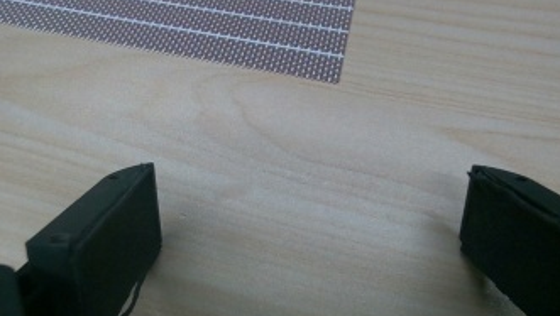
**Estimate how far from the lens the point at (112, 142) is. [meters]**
It's about 0.115 m away.

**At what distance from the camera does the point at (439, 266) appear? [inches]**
Depth: 3.8 in.

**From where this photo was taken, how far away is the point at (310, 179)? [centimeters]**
10.9 cm, roughly.

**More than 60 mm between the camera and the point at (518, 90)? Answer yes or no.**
yes

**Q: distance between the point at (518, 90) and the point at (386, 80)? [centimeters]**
Straight line: 4.4 cm.

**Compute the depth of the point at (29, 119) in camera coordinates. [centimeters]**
Around 12.0 cm.

